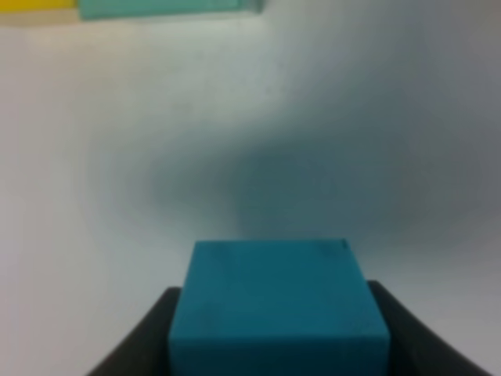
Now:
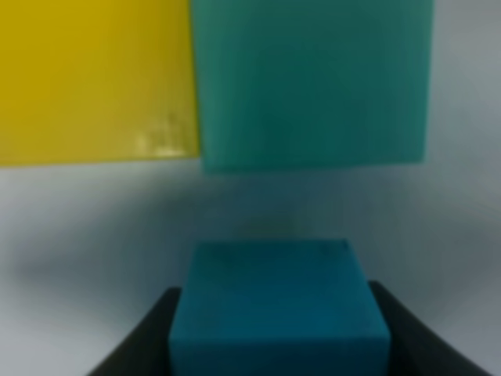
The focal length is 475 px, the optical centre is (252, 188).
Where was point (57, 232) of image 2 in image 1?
[37, 109]
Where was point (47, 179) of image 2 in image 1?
[27, 66]
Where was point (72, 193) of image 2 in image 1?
[45, 77]
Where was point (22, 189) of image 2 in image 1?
[11, 75]
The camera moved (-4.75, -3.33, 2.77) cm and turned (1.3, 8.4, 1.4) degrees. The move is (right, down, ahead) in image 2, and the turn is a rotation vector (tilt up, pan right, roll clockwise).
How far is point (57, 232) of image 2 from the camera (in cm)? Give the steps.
In image 1: (37, 109)
Lens distortion: small
Corrected for the turn = (37, 109) rotated by (-1.3, -8.4, -1.4) degrees = (-55, 121)
Shift in x = -55 - 57 = -112 px
Pixels from centre = -55 - 252 = -307 px
Depth = (focal length * move right - pixels from centre * move ahead) / shift = (475 * (-4.75) - (-307) * 2.77) / (-112) = (-2256.25 - (-850.39)) / (-112) = -1405.86 / (-112) = 12.6 cm
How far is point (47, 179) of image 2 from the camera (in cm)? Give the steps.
In image 1: (27, 66)
Lens distortion: small
Corrected for the turn = (27, 66) rotated by (-1.3, -8.4, -1.4) degrees = (-67, 74)
Shift in x = -67 - 47 = -114 px
Pixels from centre = -67 - 252 = -319 px
Depth = (focal length * move right - pixels from centre * move ahead) / shift = (475 * (-4.75) - (-319) * 2.77) / (-114) = (-2256.25 - (-883.63)) / (-114) = -1372.62 / (-114) = 12.0 cm
